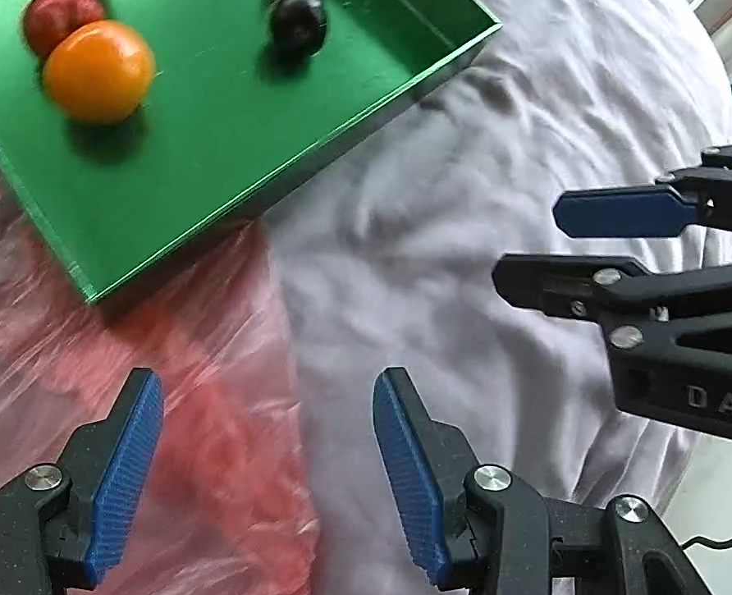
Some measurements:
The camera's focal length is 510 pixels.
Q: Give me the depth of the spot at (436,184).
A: 20.8 cm
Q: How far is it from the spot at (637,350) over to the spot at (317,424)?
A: 10.6 cm
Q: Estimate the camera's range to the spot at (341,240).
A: 18.7 cm
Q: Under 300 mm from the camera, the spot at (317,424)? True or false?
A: true
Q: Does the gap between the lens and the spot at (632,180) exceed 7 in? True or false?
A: true
